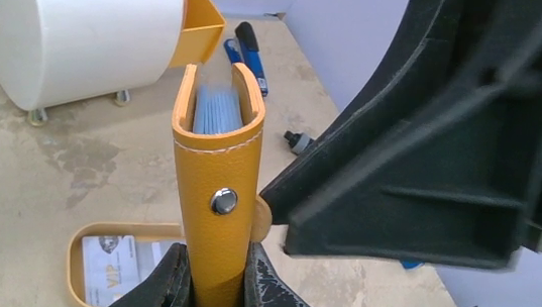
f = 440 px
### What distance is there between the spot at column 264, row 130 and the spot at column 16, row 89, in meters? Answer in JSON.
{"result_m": 0.397}

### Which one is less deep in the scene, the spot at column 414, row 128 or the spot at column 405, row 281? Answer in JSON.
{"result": "spot at column 414, row 128"}

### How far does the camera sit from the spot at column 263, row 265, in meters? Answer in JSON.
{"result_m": 0.116}

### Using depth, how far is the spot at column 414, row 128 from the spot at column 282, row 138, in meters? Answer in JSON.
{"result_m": 0.638}

